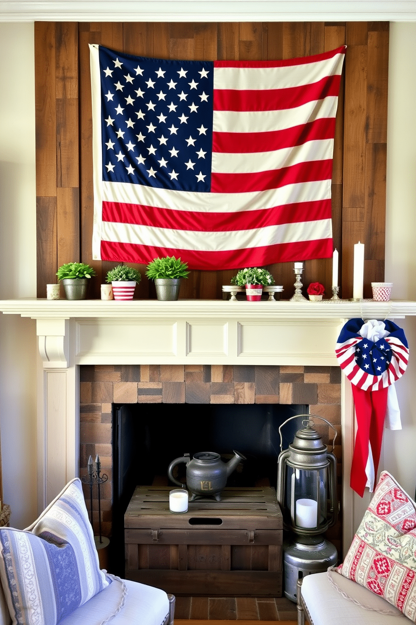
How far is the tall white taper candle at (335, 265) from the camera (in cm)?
247.9
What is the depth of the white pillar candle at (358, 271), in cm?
246.7
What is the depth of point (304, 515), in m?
2.447
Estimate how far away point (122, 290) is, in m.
2.441
